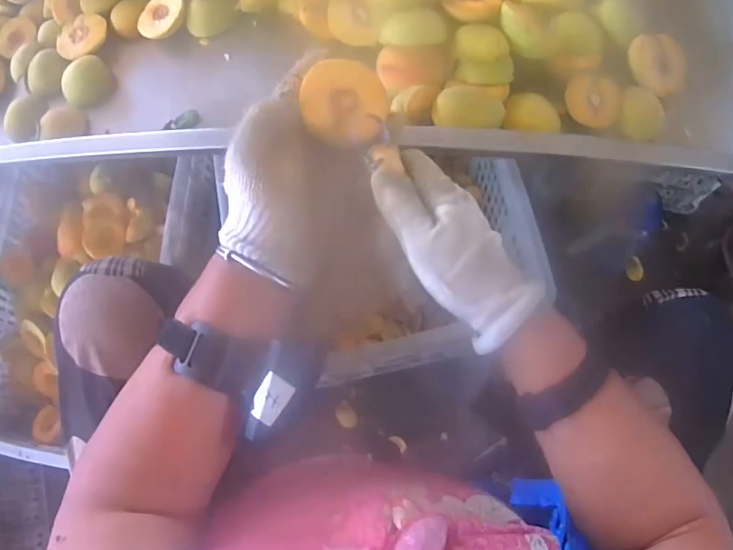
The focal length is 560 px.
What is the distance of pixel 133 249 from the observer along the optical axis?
2.271 feet

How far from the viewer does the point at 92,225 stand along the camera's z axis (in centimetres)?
66.7

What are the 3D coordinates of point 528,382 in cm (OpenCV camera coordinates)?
(11.0, 7.1, 35.7)

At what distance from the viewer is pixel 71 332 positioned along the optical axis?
40.7 centimetres

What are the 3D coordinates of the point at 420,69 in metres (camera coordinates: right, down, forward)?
(0.052, -0.191, 0.491)

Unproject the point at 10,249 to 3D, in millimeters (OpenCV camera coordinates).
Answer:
(-563, -42, 750)

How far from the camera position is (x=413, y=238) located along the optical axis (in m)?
0.341

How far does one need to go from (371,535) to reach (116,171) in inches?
26.46

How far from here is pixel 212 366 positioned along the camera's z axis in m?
0.339

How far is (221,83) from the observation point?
0.551 m

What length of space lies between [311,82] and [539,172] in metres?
0.336

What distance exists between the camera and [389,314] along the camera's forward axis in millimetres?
689

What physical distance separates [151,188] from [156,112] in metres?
0.230

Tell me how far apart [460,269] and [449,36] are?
262 millimetres

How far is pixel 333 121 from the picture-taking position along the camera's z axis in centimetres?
38.5

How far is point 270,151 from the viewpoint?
0.357m

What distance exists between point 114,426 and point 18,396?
1.839ft

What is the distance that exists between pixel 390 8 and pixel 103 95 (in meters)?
0.334
